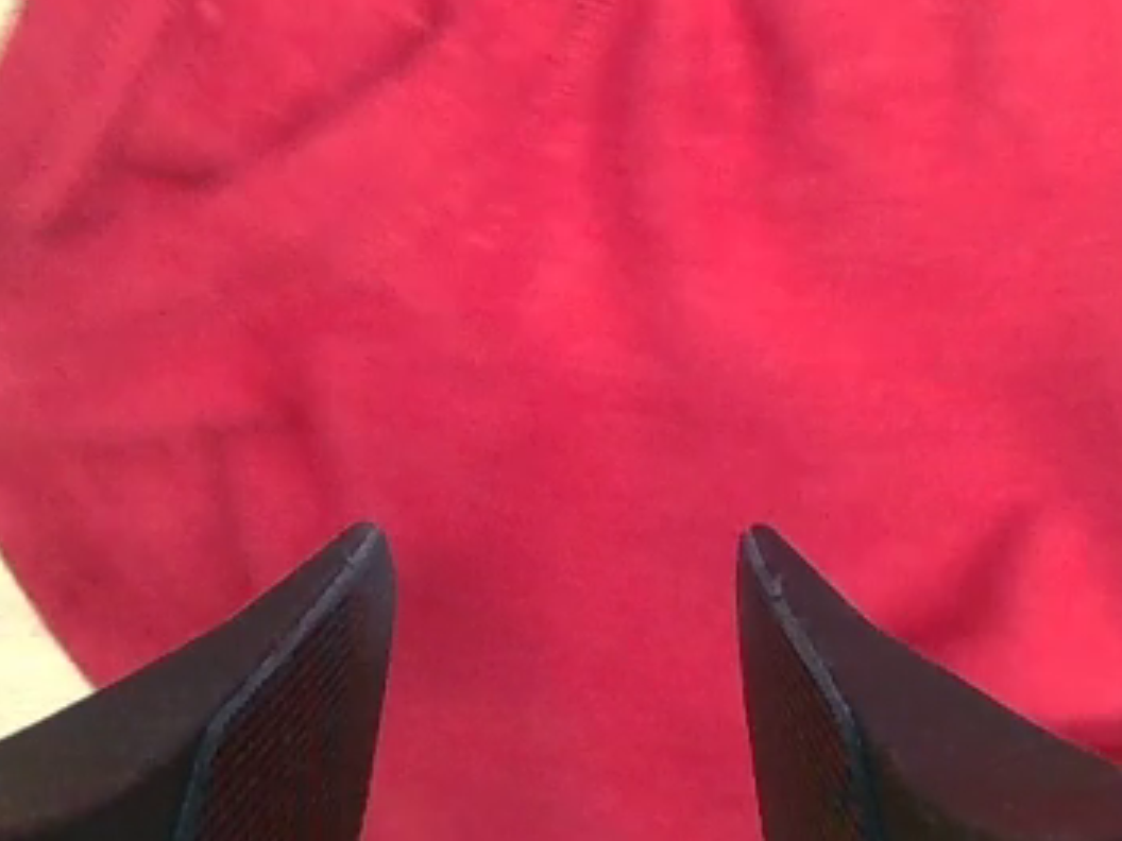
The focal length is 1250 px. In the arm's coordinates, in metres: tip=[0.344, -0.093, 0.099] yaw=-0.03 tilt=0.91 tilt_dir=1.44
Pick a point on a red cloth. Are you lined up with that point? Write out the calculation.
Red cloth: pixel (967, 103)
Where the gripper would land if lowered vertically: (523, 514)
Offset right in the image ≈ 0.081 m
Offset up in the image ≈ 0.074 m
Image right, in the arm's axes = (cos(yaw), sin(yaw)) = (cos(-0.03), sin(-0.03)) = (1.000, -0.030)
Image up, in the arm's axes = (-sin(yaw), cos(yaw)) = (0.030, 1.000)
Move = offset right × image right + offset up × image up = 0.081 × (1.000, -0.030) + 0.074 × (0.030, 1.000) = (0.083, 0.072) m
New position = tip + move = (0.344, -0.093) + (0.083, 0.072) = (0.427, -0.021) m
Distance to move = √(0.083² + 0.072²) = 0.110 m
Lined up (within 0.02 m)? 0.110 ≥ 0.02, so no
